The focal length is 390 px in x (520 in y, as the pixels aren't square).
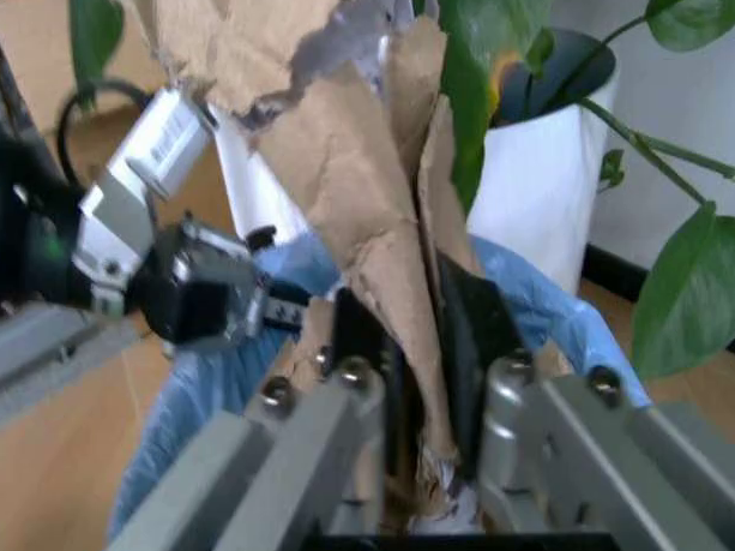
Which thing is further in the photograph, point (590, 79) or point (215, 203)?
point (215, 203)

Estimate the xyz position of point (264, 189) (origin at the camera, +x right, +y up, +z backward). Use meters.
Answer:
(-0.209, 0.131, -0.776)

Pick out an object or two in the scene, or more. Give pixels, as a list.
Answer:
- paper [345,163]
- blue bag [526,307]

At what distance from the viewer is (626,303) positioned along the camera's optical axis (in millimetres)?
738

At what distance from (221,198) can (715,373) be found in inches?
39.52

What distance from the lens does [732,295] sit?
0.762 ft

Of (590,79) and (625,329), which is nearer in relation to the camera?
(590,79)

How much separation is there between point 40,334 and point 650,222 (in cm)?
129.1

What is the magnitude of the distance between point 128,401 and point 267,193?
447 mm

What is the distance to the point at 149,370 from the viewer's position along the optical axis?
0.859 metres

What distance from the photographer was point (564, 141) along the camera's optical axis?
36.0cm

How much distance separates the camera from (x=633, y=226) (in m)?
0.711

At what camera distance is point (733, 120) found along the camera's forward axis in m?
0.556

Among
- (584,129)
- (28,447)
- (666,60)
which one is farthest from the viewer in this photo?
(28,447)

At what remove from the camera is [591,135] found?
377mm

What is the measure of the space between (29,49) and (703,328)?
0.938 metres

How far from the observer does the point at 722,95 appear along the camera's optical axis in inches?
21.88

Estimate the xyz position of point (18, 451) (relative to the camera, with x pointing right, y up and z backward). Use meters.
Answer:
(-0.710, -0.269, -0.769)
